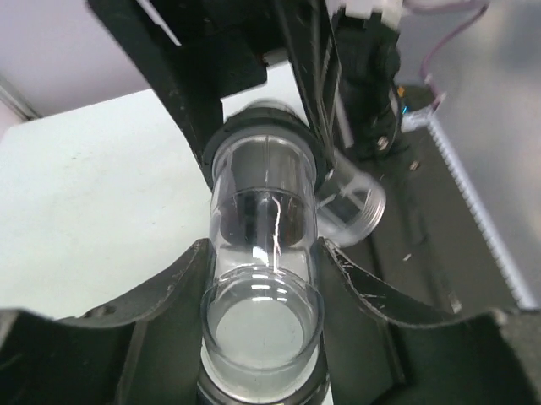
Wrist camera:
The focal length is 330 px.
1. camera to the spot at pixel (202, 230) distance pls
Roughly is fine. Tell me briefly.
The camera is 0.45 metres from the spot at pixel (202, 230).
2. Pick the nearer of the spot at pixel (181, 178) and the spot at pixel (459, 121). Tell me briefly.
The spot at pixel (459, 121) is the nearer one.
3. What is the distance between the camera and the spot at pixel (33, 244)? Roughly is fine. Tell me briefly.
0.52 metres.
4. Work out how far the spot at pixel (90, 78) is from the camera's viewpoint. Roughly is fine. Tell me briefly.
It's 0.74 metres away.
5. Am I right that the spot at pixel (506, 167) is closer to the camera than the spot at pixel (105, 93), or not? Reply YES or NO.
YES
